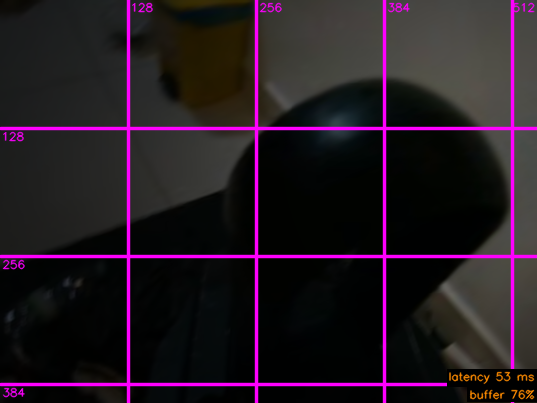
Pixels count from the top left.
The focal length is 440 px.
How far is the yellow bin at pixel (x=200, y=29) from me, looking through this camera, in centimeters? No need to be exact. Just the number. 100
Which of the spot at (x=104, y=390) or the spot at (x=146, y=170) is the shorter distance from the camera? spot at (x=104, y=390)
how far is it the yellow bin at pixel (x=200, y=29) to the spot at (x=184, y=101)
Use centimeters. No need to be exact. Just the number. 22
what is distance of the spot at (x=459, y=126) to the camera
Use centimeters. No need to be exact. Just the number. 7
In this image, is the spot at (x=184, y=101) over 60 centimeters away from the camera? yes
